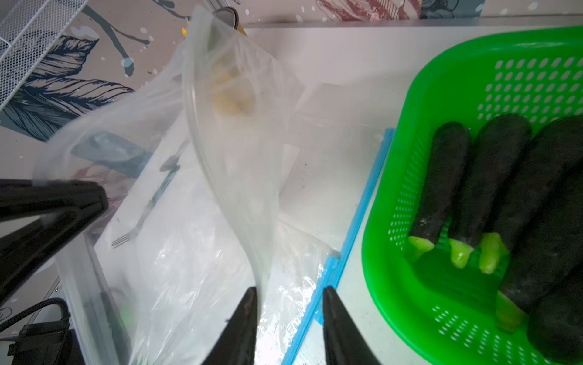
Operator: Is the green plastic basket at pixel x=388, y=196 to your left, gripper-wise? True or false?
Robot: False.
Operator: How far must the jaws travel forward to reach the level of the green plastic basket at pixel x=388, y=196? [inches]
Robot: 4.0 in.
